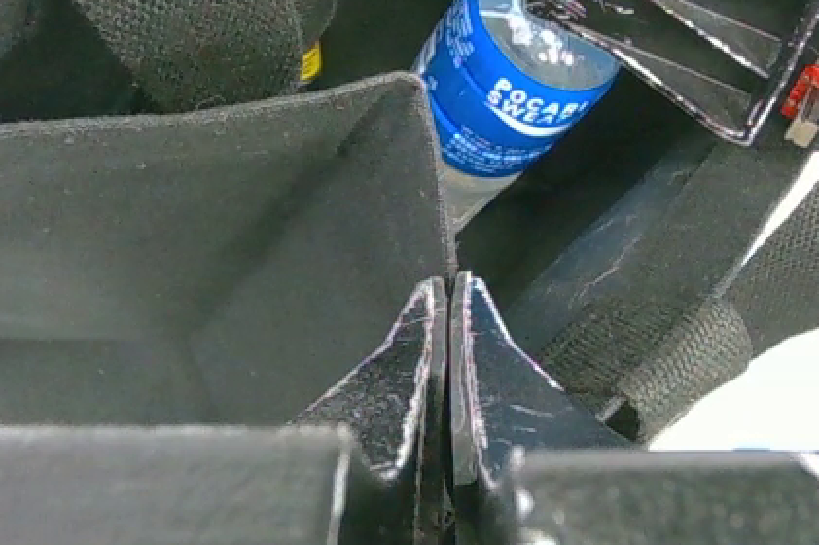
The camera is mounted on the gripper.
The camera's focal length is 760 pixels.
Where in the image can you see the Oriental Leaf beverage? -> Not found.
